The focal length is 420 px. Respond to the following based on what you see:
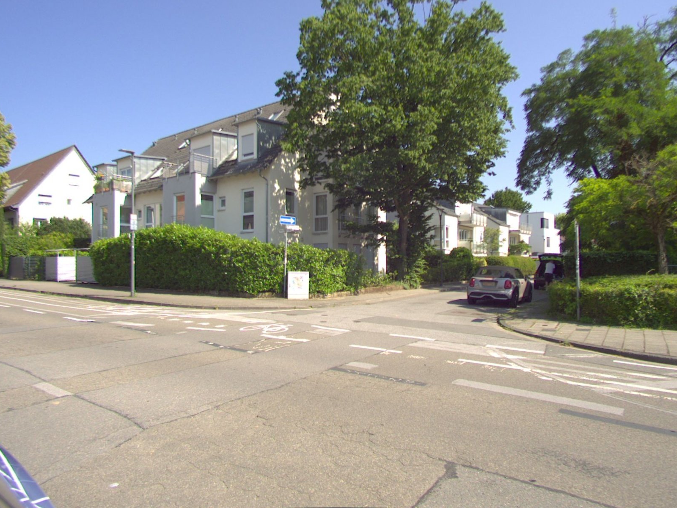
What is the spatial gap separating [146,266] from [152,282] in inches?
31.1

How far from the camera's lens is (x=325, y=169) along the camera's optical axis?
20.1 metres

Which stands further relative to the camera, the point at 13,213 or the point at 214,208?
the point at 13,213

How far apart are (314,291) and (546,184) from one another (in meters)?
17.4

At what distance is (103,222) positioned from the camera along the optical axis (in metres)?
31.3

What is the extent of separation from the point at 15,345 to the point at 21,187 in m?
57.4

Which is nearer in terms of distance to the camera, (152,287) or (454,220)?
(152,287)

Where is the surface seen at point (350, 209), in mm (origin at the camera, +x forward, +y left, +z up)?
(25869, -762, 2629)

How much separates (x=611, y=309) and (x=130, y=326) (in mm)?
11279

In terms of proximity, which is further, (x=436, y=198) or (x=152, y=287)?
(x=436, y=198)

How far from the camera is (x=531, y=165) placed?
2668 centimetres

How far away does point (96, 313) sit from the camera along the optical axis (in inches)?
491

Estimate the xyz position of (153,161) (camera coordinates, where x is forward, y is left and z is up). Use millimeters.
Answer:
(32580, 14228, 6917)

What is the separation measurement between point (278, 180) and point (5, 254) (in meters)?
24.4

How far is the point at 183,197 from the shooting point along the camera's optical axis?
26542 millimetres

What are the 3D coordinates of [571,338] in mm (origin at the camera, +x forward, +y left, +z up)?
(8335, -4625, -1630)

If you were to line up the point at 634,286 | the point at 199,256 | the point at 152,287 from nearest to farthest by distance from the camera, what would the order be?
the point at 634,286 < the point at 199,256 < the point at 152,287

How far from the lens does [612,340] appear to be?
8073mm

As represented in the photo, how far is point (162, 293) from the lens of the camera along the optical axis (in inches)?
750

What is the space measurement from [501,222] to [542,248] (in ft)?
54.3

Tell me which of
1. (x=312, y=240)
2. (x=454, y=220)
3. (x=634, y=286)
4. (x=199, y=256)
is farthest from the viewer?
(x=454, y=220)

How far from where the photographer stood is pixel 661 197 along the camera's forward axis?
10.0 metres

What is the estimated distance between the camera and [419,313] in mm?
13555
